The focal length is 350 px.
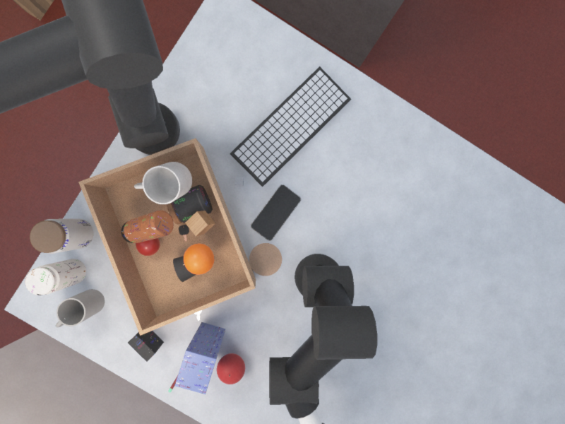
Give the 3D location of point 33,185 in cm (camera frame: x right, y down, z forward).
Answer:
(-122.0, -13.0, 171.6)

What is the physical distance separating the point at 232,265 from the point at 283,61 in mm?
597

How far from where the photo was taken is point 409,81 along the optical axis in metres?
1.845

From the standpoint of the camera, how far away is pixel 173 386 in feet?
3.159

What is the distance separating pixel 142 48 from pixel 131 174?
1.693 feet

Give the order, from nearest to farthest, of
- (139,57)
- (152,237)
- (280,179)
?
(139,57)
(152,237)
(280,179)

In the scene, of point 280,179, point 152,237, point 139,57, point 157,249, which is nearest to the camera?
point 139,57

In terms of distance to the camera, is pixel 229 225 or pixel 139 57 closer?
pixel 139 57

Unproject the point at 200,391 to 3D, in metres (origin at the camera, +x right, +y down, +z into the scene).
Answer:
(-0.179, 0.393, 0.769)

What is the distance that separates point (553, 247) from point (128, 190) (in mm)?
1250

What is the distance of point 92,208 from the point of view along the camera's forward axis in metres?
0.847

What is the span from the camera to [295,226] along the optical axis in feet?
3.275

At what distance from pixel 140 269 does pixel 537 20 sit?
2.330 meters

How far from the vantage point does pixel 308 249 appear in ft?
3.280

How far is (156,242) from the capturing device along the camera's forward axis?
3.036ft

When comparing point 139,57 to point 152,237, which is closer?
point 139,57

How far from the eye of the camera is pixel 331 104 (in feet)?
3.256

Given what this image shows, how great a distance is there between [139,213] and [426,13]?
1800 mm

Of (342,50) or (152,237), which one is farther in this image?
(342,50)

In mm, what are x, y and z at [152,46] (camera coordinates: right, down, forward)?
(-184, -236, 498)

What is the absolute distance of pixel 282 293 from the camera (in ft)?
3.259

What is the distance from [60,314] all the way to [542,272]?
1335 millimetres

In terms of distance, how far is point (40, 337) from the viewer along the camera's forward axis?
4.036 ft
